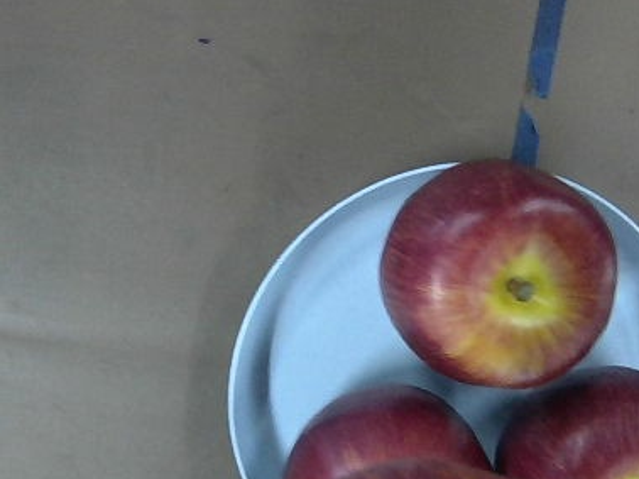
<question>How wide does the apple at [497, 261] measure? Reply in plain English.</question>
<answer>Width-wise, the apple at [497, 261] comes in at 7.4 centimeters.</answer>
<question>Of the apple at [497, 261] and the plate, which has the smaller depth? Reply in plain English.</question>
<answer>Of the apple at [497, 261] and the plate, the camera is closer to the apple.</answer>
